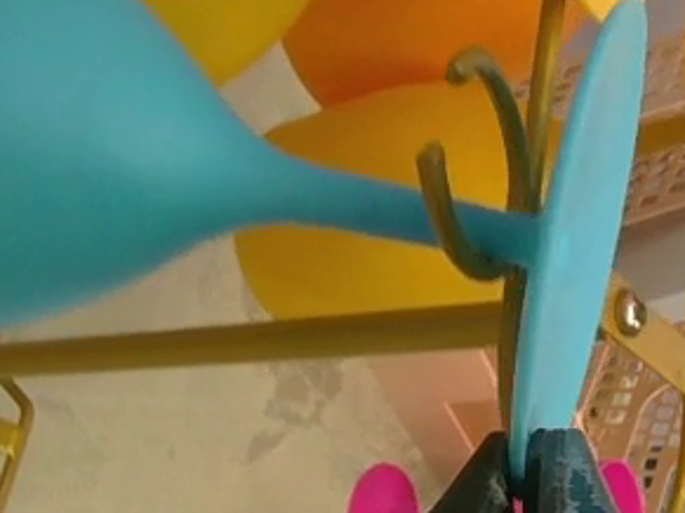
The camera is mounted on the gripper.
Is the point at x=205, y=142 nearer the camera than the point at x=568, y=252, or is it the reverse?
the point at x=568, y=252
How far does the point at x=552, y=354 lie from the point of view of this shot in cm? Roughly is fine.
roughly 15 cm
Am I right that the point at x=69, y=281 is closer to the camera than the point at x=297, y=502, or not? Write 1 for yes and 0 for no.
1
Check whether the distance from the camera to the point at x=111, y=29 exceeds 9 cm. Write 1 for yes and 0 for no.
1
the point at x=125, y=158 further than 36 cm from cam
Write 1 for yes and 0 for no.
0
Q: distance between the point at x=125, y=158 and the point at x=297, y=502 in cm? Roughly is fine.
roughly 45 cm
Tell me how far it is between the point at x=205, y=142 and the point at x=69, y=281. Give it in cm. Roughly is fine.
roughly 3 cm
